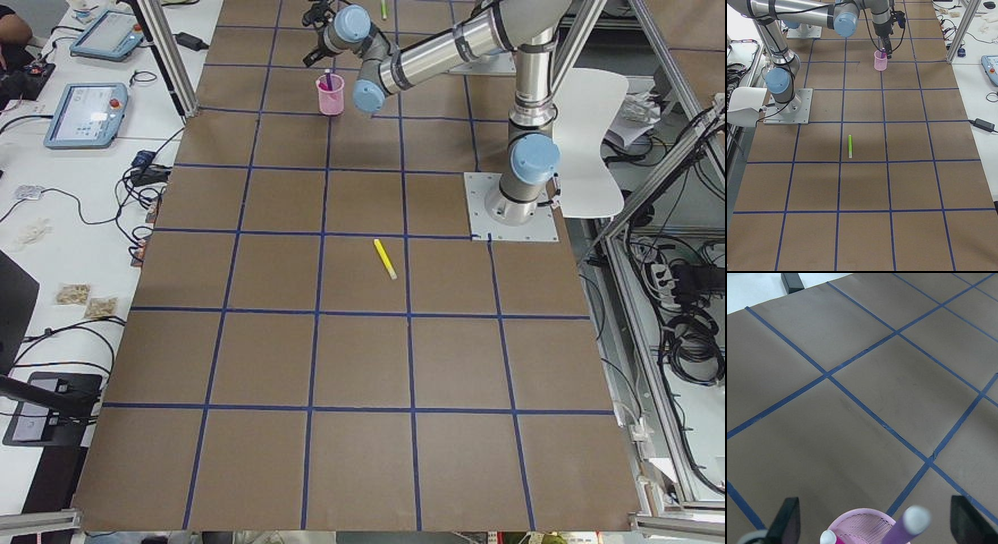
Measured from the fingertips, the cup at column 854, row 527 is five inches away.
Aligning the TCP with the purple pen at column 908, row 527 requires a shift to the right.
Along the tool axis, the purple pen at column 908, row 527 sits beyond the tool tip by one inch.
